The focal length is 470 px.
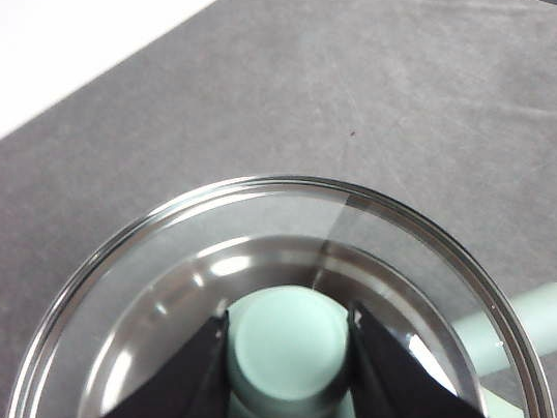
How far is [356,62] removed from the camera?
552 millimetres

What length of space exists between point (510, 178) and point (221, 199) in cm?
35.0

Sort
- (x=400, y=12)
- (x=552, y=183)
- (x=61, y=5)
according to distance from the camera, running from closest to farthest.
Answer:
(x=552, y=183) → (x=61, y=5) → (x=400, y=12)

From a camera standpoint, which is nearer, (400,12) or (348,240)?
(348,240)

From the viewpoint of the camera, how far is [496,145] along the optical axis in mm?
467

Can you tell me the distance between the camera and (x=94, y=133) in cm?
48.2

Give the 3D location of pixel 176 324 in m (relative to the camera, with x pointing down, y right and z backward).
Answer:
(0.044, -0.039, -0.180)

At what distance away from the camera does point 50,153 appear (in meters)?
0.466

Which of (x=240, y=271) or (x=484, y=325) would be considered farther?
(x=240, y=271)

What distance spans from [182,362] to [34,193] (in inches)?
15.77

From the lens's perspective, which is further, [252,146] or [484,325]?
[252,146]

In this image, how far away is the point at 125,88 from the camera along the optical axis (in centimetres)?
52.6

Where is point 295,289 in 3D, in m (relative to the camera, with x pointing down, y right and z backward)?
(0.020, 0.004, -0.117)

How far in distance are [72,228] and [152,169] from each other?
89 mm

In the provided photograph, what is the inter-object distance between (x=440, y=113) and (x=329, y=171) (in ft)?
0.483

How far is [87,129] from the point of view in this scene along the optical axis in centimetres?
48.5

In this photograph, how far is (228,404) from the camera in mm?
113

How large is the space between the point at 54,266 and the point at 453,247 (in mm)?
329

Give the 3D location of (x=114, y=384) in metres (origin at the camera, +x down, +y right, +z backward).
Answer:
(0.061, -0.057, -0.164)

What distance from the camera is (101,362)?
0.536 feet

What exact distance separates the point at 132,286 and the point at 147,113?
1.185 feet

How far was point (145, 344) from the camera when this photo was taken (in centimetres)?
17.4

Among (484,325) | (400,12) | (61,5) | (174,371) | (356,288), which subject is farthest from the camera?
(400,12)
